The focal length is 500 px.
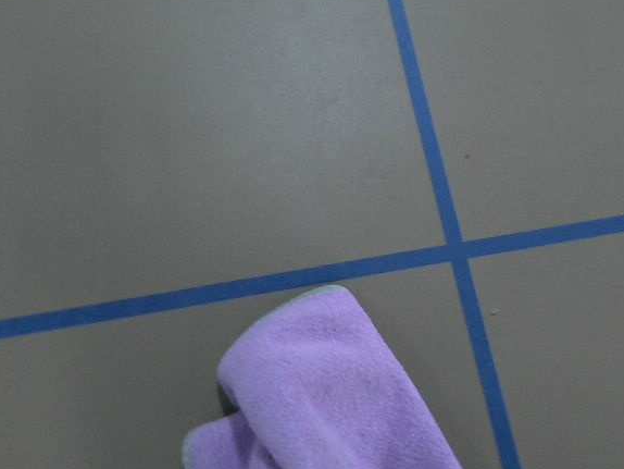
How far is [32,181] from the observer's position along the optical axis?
0.957 ft

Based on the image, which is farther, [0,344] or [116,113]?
[116,113]

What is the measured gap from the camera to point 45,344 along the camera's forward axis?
0.271 m

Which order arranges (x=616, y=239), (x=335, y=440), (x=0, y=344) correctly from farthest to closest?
(x=616, y=239), (x=0, y=344), (x=335, y=440)

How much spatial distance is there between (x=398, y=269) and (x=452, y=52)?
5.85 inches

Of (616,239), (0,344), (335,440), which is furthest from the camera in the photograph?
(616,239)

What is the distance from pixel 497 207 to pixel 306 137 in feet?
0.403

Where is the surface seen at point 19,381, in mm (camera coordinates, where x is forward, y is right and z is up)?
(267, -155, -78)

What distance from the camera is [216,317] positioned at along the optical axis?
10.97 inches

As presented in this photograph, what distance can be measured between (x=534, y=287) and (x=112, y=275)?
0.789 feet

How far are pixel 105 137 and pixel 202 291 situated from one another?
0.111 meters

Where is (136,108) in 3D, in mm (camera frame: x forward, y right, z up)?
(305, -107, 77)

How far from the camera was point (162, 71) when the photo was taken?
0.312m

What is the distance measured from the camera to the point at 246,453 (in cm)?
24.6

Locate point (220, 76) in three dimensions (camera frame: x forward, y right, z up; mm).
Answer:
(313, -57, 99)

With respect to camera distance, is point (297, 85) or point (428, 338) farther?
point (297, 85)

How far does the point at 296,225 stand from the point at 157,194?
83mm

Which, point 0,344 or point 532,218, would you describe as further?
point 532,218

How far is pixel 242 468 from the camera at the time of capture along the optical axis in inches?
9.62

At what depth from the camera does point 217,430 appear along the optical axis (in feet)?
0.825

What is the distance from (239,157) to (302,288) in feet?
0.288

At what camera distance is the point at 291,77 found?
0.315m

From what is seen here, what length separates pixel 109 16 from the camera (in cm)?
31.9
